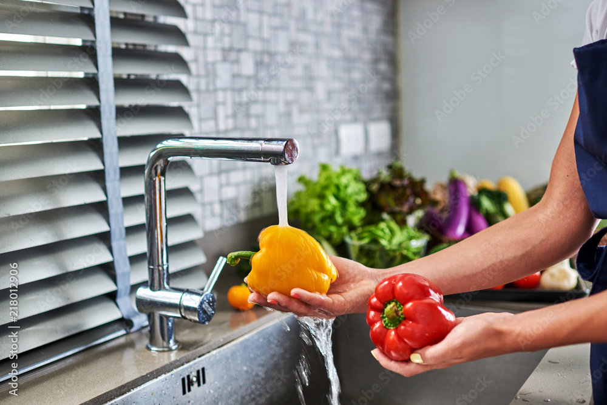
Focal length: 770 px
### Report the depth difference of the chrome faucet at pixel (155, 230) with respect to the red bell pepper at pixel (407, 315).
17.2 cm

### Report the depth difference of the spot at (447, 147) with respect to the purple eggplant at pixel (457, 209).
35.5 cm

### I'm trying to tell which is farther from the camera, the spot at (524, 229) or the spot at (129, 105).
the spot at (129, 105)

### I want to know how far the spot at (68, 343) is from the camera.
101.1 cm

